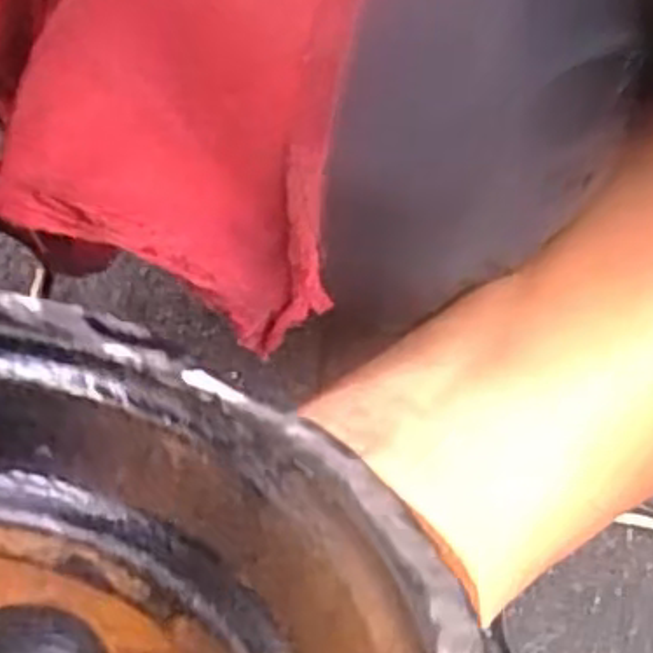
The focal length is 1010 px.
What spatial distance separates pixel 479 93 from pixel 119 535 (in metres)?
0.136

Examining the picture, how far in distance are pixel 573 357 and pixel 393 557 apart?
15.2cm

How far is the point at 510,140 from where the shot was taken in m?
0.225

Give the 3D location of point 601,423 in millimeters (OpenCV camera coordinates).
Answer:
(68, 24, 241)

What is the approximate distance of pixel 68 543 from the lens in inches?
4.66

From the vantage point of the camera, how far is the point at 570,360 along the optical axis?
243mm

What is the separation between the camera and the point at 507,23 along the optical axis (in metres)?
0.215

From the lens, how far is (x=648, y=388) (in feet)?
0.817

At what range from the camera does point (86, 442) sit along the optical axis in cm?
11.6

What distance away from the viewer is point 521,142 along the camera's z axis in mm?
227

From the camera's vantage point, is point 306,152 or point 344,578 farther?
point 306,152

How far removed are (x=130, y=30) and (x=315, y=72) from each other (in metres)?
0.044

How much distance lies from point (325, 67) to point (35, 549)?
0.381ft

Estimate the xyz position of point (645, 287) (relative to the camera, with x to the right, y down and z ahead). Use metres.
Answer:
(0.086, -0.011, 0.263)

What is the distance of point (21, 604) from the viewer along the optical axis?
0.127 meters

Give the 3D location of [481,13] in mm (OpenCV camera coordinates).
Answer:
(33, -67, 211)

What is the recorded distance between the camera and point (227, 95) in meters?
0.215

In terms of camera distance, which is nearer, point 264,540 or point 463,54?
point 264,540

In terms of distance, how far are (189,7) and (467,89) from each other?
5.9cm

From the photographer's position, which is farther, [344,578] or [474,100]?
[474,100]

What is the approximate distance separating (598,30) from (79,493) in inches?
6.84
